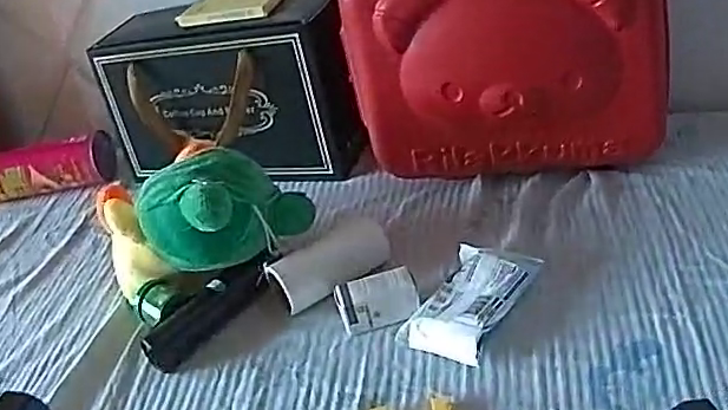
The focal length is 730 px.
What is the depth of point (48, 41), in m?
0.932
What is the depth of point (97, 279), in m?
0.715
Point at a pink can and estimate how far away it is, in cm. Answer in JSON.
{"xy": [34, 168], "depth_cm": 87.0}
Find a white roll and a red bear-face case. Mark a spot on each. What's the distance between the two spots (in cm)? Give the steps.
White roll: pixel (329, 274), depth ~ 59.8 cm
Red bear-face case: pixel (506, 56), depth ~ 60.5 cm
Difference in the image plane ~ 23.8 cm
Depth difference = 60.5 - 59.8 = 0.7 cm
Straight-line distance = sqrt(difference in the image plane**2 + depth difference**2) = sqrt(23.8**2 + 0.7**2) = 23.8 cm
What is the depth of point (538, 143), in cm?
66.0
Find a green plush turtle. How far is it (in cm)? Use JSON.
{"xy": [205, 215], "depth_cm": 54.1}
